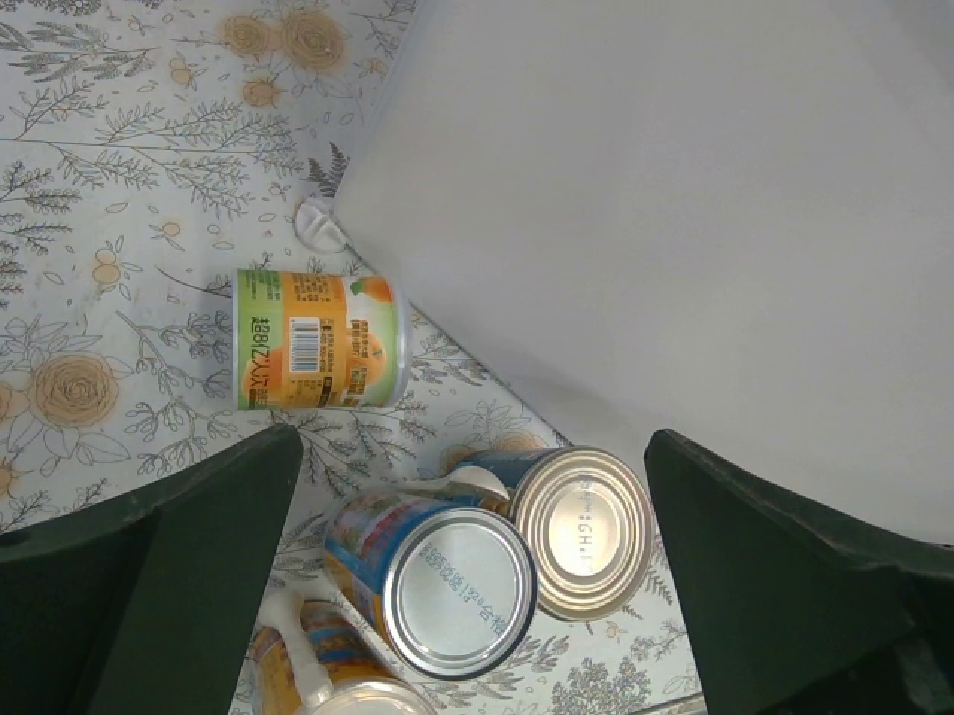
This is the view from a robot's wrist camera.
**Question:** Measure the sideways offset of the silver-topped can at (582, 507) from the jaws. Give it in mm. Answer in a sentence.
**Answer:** To be in line with the silver-topped can at (582, 507), the fingertips should slide 54 mm to the right.

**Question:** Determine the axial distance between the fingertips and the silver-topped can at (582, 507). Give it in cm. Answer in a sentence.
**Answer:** Counting only the direction the gripper points, the silver-topped can at (582, 507) is ahead of the jaw tips by 5 cm.

